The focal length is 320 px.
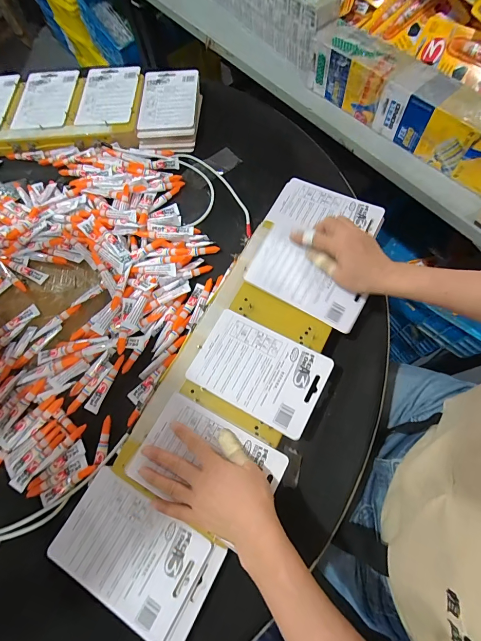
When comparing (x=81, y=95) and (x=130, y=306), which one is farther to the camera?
(x=81, y=95)

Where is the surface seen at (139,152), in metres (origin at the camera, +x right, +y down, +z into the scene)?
(-0.195, -0.324, 0.614)

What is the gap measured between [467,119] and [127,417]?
668mm

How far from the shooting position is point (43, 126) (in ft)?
2.015

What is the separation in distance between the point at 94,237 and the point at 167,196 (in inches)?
5.76

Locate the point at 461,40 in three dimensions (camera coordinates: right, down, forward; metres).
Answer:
(0.365, -0.463, 0.526)

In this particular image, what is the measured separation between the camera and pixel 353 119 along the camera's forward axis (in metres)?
0.609

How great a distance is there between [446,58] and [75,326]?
764mm

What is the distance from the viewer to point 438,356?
0.928 m

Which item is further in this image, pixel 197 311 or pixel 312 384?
pixel 197 311

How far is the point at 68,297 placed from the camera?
1.666 feet

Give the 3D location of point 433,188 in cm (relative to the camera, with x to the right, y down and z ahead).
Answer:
(33.4, -22.7, 54.8)

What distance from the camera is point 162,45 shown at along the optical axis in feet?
3.703

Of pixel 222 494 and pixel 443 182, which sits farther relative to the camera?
pixel 443 182

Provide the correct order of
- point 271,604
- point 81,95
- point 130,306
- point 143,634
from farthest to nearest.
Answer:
point 81,95
point 130,306
point 143,634
point 271,604

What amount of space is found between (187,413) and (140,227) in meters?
0.312

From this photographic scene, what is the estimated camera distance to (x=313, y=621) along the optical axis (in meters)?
0.264

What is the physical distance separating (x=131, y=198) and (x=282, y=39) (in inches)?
18.10

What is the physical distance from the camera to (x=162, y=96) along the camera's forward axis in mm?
638

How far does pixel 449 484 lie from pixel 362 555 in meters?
0.209

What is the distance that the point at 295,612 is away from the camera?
26.8cm

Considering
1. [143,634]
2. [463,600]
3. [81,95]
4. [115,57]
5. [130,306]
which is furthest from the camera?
[115,57]

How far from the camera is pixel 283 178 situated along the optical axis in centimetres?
59.7
